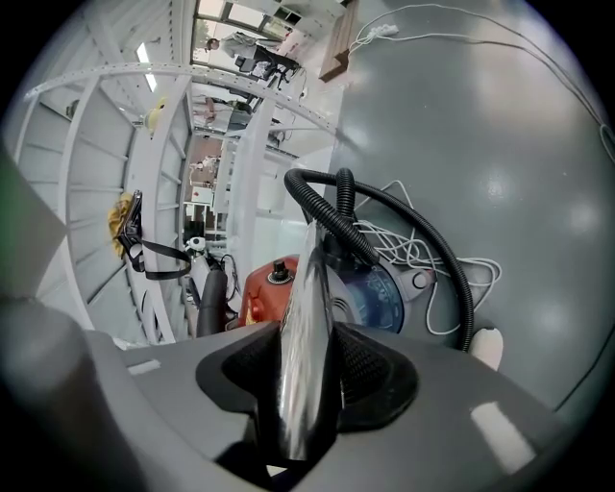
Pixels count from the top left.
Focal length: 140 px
Camera-wise, pixel (426, 166) or pixel (405, 173), which is closer? Between pixel (426, 166) and pixel (405, 173), the one closer to the camera is pixel (426, 166).
When you look at this picture and think about how far things are from the camera, which would you say is nearer, the black ribbed hose at (400, 205) or pixel (327, 130)? Of the black ribbed hose at (400, 205) and pixel (327, 130), the one in front from the camera's view is the black ribbed hose at (400, 205).
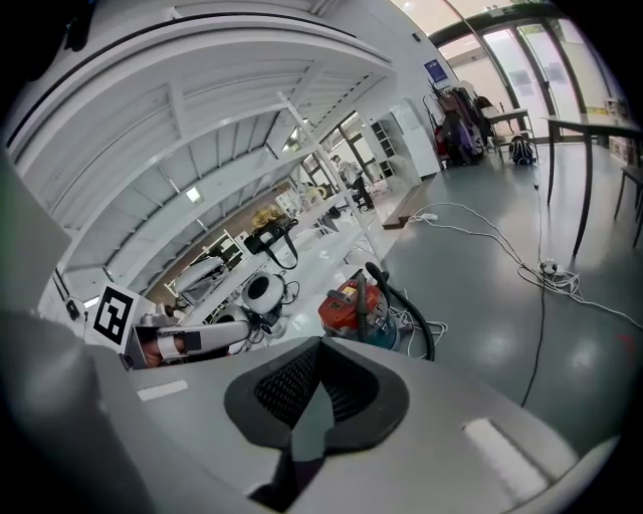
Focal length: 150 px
Camera-wise, pixel (445, 166) or the vacuum at (352, 299), which is closer? Between pixel (445, 166) and the vacuum at (352, 299), the one closer to the camera is the vacuum at (352, 299).
When you look at this picture and think about how far things are from the camera, which would you say is nearer, pixel (449, 161) or pixel (356, 148)? Of pixel (449, 161) and pixel (356, 148), the one in front from the camera's view is pixel (449, 161).
